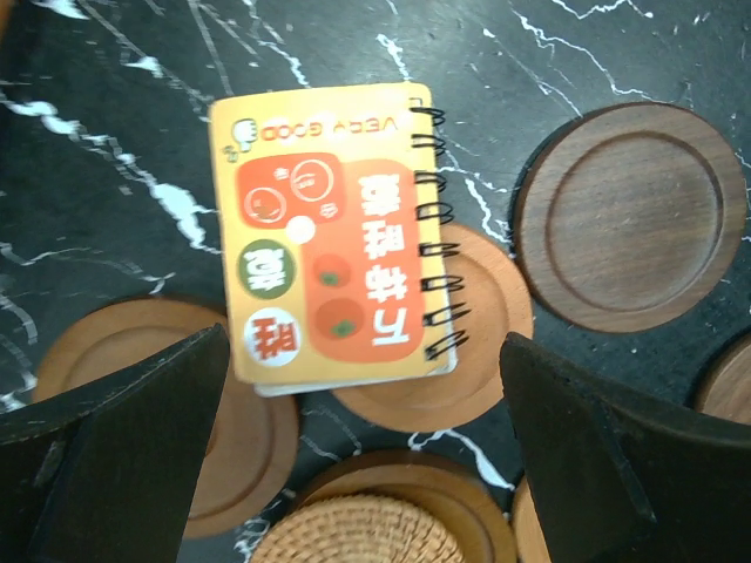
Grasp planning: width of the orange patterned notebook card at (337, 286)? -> 7.8 centimeters
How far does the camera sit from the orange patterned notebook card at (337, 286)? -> 16.6 centimeters
